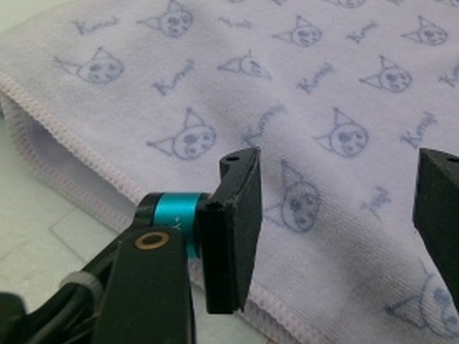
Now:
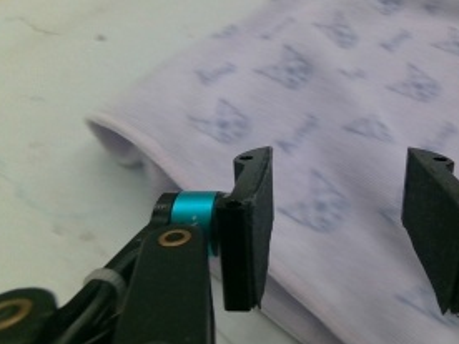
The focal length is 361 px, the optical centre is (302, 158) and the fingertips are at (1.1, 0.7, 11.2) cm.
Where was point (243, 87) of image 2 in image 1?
[122, 36]
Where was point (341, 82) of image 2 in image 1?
[221, 28]
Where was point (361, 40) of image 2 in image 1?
out of view
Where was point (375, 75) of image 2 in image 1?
[262, 26]
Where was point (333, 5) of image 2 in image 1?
out of view
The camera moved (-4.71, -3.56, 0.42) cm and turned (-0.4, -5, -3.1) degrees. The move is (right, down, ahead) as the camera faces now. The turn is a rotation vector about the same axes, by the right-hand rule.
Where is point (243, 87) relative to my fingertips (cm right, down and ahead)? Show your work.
Same point in image 1: (122, 36)
Lens distortion: small
With the camera's turn undone = (122, 36) rotated by (0.4, 5, 3.1) degrees = (166, 29)
Shift in x = 166 - 243 = -77 px
Pixels from centre = 166 - 302 = -136 px
Depth = (focal length * move right - pixels from centre * move ahead) / shift = (361 * (-4.71) - (-136) * 0.42) / (-77) = (-1700.31 - (-57.12)) / (-77) = -1643.19 / (-77) = 21.3 cm
Right of the camera = (x - centre x) * depth / focal length = (243 - 302) * 21.3 / 361 = -3.5 cm
Down from the camera = (y - centre y) * depth / focal length = (87 - 158) * 21.3 / 361 = -4.2 cm
From the fingertips = (right, down, depth) - fingertips = (-3.5, -4.2, 21.3) - (1.1, 0.7, 11.2) = (-4.6, -4.9, 10.1) cm
Between the fingers? no
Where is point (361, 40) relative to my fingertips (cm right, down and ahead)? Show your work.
Same point in image 1: out of view, so can't triangulate
Estimated depth: about 24.6 cm
Right of the camera = (x - centre x) * depth / focal length = (361 - 302) * 24.6 / 361 = 4.0 cm
Down from the camera = (y - centre y) * depth / focal length = (40 - 158) * 24.6 / 361 = -8.0 cm
From the fingertips = (right, down, depth) - fingertips = (4.0, -8.0, 24.6) - (1.1, 0.7, 11.2) = (2.9, -8.7, 13.4) cm
Between the fingers? no
